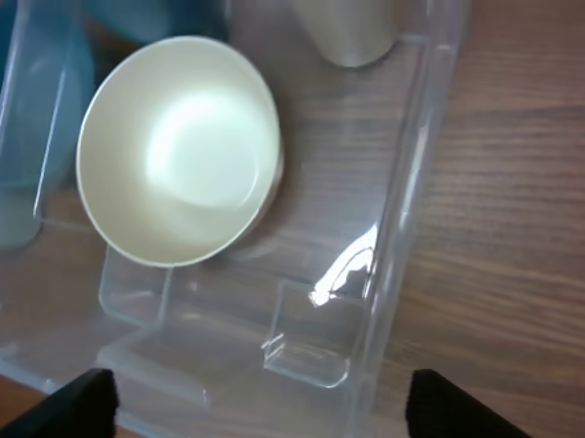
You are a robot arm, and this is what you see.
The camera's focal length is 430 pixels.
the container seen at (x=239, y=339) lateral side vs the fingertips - Left.
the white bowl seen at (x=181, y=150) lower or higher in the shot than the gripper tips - Higher.
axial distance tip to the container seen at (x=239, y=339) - 229 millimeters.
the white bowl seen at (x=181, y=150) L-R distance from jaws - 69 millimeters to the left.
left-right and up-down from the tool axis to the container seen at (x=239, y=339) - 15 millimeters to the left / 162 millimeters down.
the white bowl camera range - 388 millimeters.
